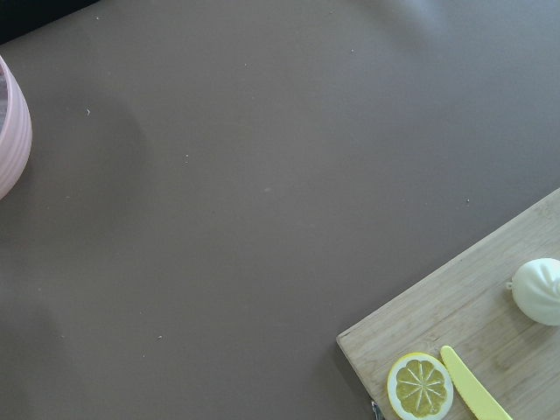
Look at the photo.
Input: Given pixel column 209, row 304 and pixel column 290, row 57, return the one farther from the camera.
A: pixel column 209, row 304
B: pixel column 290, row 57
Output: B
Input: Tell me how far it is between pixel column 320, row 201 and pixel column 348, row 161.
A: 213 mm
B: 108 mm
C: 55 mm
Output: C
Input: What's the distance between pixel column 60, row 195 and pixel column 290, row 57?
A: 145 mm
B: 590 mm
C: 292 mm
Output: C
Input: How far into the scene is pixel column 60, row 195, counting from the camera?
A: 420 mm
B: 108 mm
C: 54 mm
D: 213 mm
Output: A
Input: distance camera pixel column 351, row 386
A: 1424 mm
B: 2780 mm
C: 730 mm
D: 374 mm
Output: D
Input: For this image, determine the depth of pixel column 320, row 201.
A: 421 mm
B: 607 mm
Output: A
